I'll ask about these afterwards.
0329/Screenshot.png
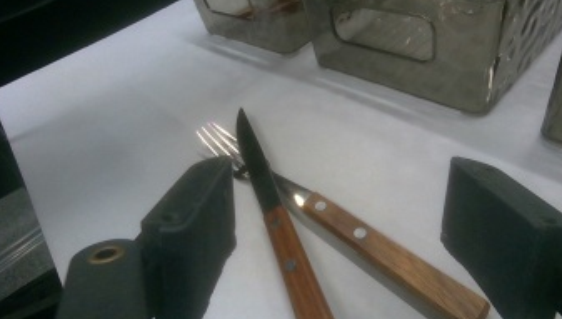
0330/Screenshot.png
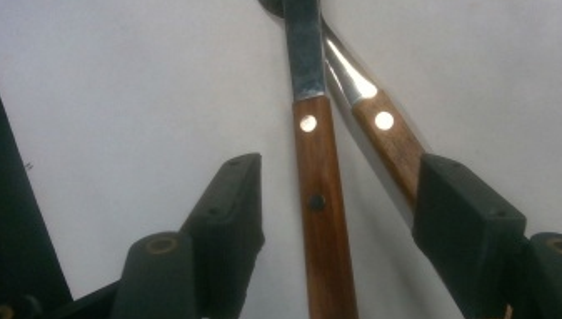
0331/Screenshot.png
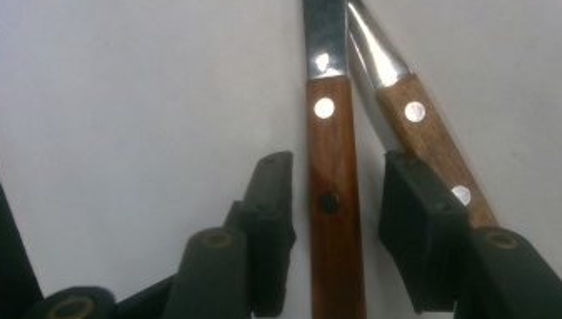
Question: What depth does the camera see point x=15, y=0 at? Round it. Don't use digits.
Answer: Thirteen centimetres

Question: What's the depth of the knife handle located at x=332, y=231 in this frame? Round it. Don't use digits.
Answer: Ten centimetres

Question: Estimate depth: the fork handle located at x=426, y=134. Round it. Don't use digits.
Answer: Ten centimetres

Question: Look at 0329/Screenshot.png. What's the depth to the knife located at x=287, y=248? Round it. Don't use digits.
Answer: Eighteen centimetres

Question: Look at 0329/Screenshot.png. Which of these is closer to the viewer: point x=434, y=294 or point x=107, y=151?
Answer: Point x=434, y=294

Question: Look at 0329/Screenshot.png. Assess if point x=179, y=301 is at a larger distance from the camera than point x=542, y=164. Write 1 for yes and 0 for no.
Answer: 0

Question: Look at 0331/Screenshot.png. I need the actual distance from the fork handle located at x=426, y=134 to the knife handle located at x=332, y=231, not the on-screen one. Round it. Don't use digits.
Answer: Four centimetres

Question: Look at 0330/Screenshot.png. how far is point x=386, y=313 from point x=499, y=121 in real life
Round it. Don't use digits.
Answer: Eight centimetres

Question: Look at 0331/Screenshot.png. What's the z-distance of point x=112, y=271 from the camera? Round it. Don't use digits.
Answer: Twelve centimetres

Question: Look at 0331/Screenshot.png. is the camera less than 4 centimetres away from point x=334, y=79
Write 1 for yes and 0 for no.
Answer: 0

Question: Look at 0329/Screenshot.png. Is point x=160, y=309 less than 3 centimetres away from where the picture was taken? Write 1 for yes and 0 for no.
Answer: 0

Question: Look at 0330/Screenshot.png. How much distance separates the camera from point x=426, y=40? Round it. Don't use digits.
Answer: Fourteen centimetres

